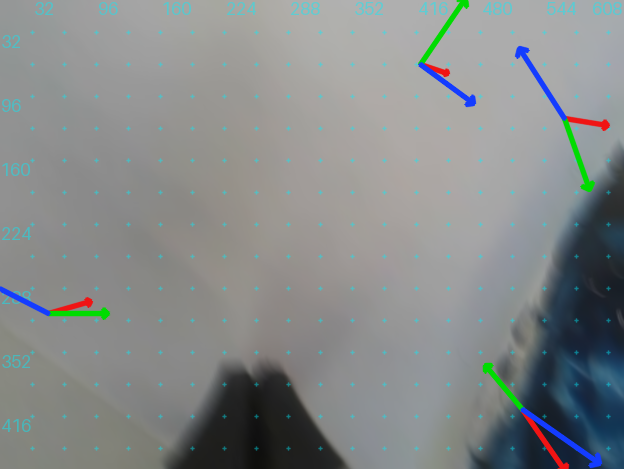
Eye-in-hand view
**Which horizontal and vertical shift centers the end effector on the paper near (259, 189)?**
Right by 0.2 cm, up by 3.8 cm.

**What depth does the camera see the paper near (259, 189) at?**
14.1 cm.

